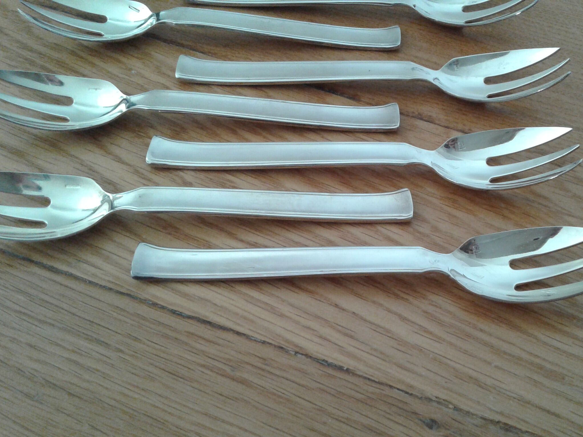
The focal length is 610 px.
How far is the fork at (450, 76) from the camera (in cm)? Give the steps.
Edge pixels: (192, 81), (569, 74)
Physical span: about 15.2 cm
Span in the image = sqrt((569 - 192)^2 + (81 - 74)^2) = 377 px
Depth = focal length * physical span / span in the image = 610 * 15.2 / 377 = 24.6 cm
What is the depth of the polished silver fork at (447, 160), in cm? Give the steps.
Edge pixels: (145, 160), (578, 146)
Physical span: about 15.8 cm
Span in the image = sqrt((578 - 145)^2 + (160 - 146)^2) = 433 px
Depth = focal length * physical span / span in the image = 610 * 15.8 / 433 = 22.3 cm
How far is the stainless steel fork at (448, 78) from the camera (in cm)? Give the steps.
Edge pixels: (188, 81), (570, 73)
Physical span: about 15.4 cm
Span in the image = sqrt((570 - 188)^2 + (81 - 73)^2) = 382 px
Depth = focal length * physical span / span in the image = 610 * 15.4 / 382 = 24.6 cm
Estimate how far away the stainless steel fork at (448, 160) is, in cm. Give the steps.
Edge pixels: (145, 160), (578, 146)
Physical span: about 15.8 cm
Span in the image = sqrt((578 - 145)^2 + (160 - 146)^2) = 433 px
Depth = focal length * physical span / span in the image = 610 * 15.8 / 433 = 22.3 cm
